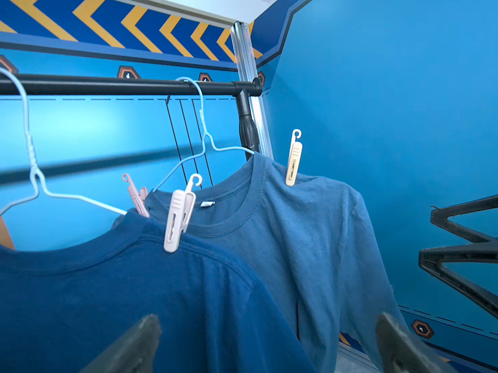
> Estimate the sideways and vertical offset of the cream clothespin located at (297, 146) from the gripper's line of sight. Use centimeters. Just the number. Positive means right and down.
[3.9, -0.7]
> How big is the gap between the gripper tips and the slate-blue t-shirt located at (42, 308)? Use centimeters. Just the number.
28.2
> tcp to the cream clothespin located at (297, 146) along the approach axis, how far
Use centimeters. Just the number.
24.6
